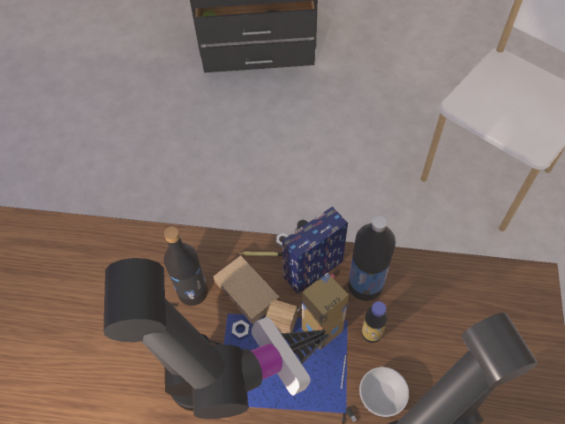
Prompt: Can u tell how long the box at (245,289) is
Give it in feet. Format: JSON
Response: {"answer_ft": 0.5}

Prompt: Edge to edge, how wide is the box at (245,289)? Give it in feet. Format: JSON
Response: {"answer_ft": 0.3}

Prompt: The bowl at (384,391) width? Give it in feet. Format: JSON
Response: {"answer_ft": 0.4}

Prompt: Distance between the nut at (238,325) and the box at (245,289) please
Give it in feet. Format: JSON
Response: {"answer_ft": 0.3}

